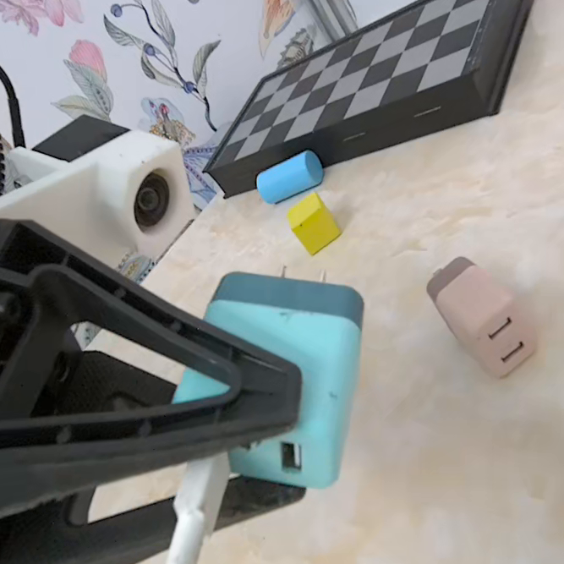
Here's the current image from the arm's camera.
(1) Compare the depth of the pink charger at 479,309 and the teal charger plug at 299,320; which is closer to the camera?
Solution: The teal charger plug
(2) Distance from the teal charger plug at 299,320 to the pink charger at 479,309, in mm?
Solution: 151 mm
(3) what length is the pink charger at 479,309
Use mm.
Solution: 58 mm
